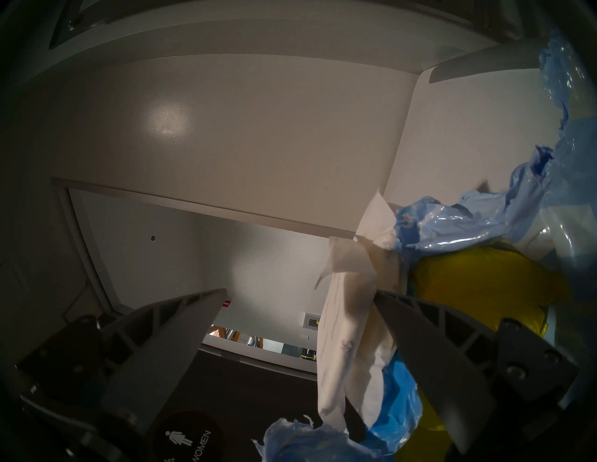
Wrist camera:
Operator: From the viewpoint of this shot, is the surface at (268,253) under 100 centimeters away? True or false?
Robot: false
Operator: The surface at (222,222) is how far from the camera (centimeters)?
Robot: 261.8 centimeters
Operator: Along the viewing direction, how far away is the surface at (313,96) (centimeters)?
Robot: 53.0 centimeters
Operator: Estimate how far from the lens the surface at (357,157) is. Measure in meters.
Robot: 0.576 meters
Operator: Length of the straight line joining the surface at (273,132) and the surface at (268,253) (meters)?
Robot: 2.233 meters
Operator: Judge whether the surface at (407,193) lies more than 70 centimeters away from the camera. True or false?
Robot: false
